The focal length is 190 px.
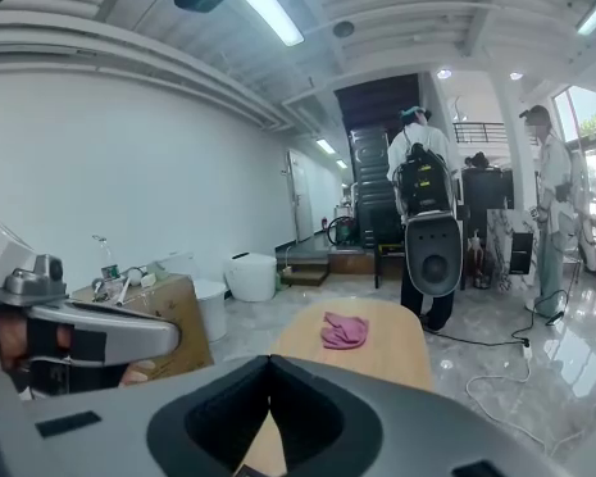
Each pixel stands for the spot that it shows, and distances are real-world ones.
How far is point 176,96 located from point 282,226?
2493 mm

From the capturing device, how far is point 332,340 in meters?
0.570

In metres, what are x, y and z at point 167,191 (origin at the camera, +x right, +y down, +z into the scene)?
(-1.165, -0.458, 1.505)

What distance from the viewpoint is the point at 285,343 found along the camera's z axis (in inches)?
23.29

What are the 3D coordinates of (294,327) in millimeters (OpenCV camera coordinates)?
(-9, 339, 687)

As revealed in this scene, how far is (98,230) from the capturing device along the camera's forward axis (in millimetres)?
935

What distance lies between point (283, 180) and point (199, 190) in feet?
6.785

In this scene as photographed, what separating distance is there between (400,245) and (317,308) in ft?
5.882

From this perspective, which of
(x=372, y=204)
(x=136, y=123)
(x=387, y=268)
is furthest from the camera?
(x=372, y=204)

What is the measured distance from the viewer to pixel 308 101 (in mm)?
2816

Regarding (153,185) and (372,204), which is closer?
(153,185)

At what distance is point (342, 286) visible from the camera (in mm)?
2172

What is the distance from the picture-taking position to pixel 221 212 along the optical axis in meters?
2.119

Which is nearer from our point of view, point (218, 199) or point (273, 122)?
point (218, 199)

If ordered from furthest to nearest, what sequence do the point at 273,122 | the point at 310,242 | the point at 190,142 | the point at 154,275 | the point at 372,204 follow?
the point at 310,242, the point at 273,122, the point at 372,204, the point at 190,142, the point at 154,275

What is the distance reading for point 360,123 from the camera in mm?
2988

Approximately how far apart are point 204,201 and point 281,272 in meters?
1.306

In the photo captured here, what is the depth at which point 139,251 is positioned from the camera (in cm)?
121.1

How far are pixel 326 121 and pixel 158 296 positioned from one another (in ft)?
12.866

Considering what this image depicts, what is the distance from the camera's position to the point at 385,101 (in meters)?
2.601

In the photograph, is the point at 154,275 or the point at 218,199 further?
the point at 218,199

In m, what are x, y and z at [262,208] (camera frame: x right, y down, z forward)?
(-0.542, -0.469, 2.920)

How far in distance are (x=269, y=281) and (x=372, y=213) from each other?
1.271 metres
